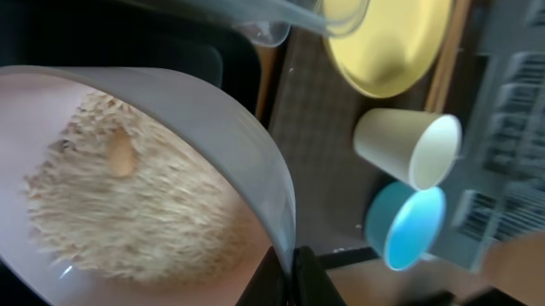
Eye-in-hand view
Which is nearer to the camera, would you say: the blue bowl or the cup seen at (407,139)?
the cup
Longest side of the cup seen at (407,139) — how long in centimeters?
10.5 centimeters
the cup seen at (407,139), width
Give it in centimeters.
7.0 centimeters
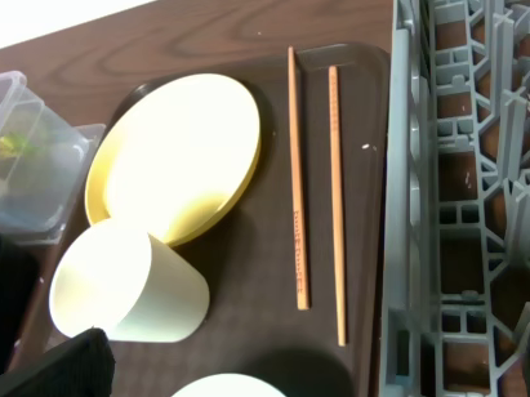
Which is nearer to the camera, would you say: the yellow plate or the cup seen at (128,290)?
the cup
